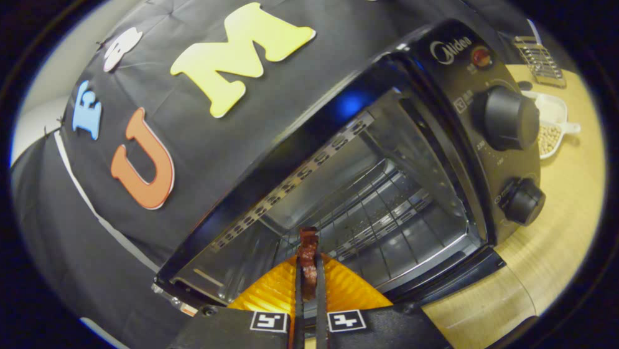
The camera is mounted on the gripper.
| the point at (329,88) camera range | 42.3 cm |
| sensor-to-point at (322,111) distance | 8.0 cm |
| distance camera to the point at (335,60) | 40.3 cm |
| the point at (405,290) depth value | 12.8 cm |
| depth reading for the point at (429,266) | 12.6 cm |
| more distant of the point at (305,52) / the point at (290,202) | the point at (305,52) |
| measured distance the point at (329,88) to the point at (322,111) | 39.8 cm |
